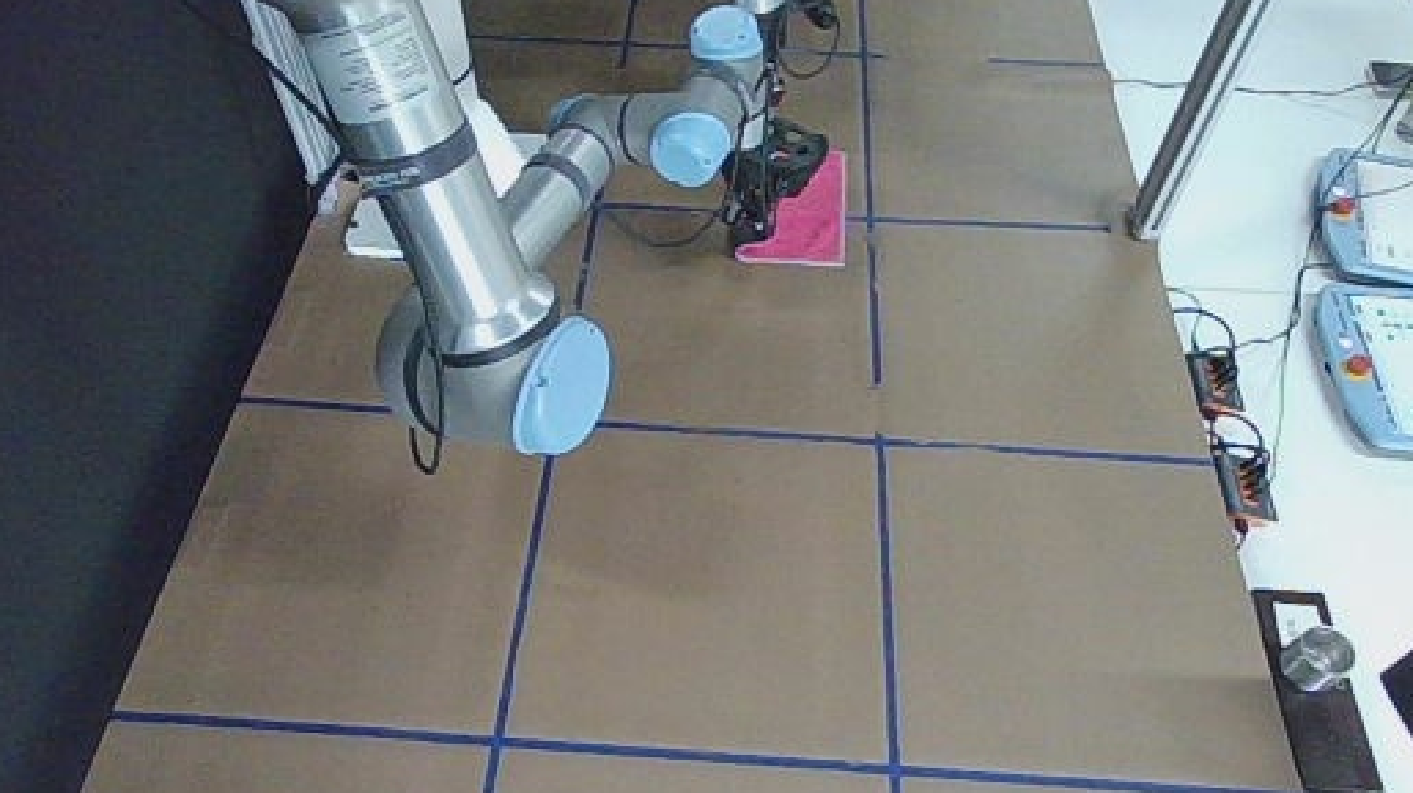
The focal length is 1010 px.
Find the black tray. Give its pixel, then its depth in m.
(1326, 728), 1.071 m
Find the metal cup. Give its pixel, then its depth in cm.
(1310, 662), 108.1 cm
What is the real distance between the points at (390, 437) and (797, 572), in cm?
51.9
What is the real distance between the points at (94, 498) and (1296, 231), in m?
1.750
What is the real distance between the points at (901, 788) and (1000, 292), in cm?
71.3
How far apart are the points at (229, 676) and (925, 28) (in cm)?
149.0
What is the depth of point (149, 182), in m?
1.183
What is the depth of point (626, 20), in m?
1.766
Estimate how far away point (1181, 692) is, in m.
1.055
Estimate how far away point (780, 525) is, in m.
1.173
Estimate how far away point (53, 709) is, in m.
1.097
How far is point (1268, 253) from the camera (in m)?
1.580
